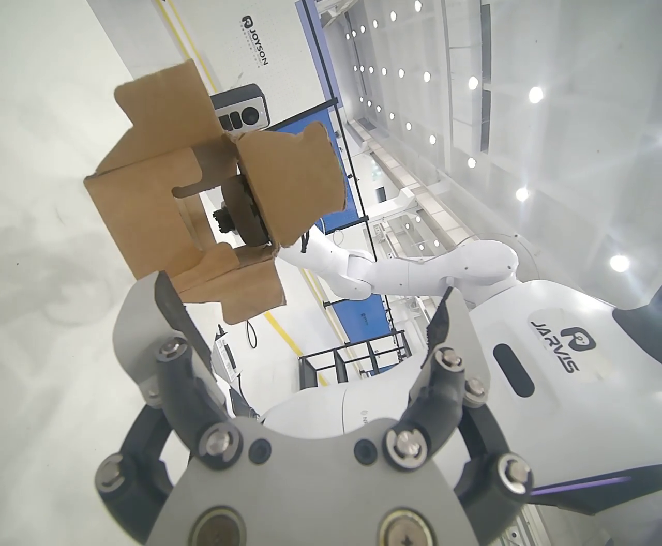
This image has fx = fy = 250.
In camera coordinates, the surface at <209, 481> has a depth of 0.05 metres.
Depth comparison of the surface at <249, 40> and the surface at <205, 391>: the farther is the surface at <249, 40>.
As the crow flies, the surface at <264, 320> to the surface at <475, 199> is 4.87 metres.
The estimated depth of the surface at <178, 228> from the camera is 0.14 metres.
The real-world distance between the surface at <209, 481> and the surface at <178, 228> is approximately 0.13 metres.
In camera coordinates, the surface at <264, 320> has a depth of 2.11 metres.
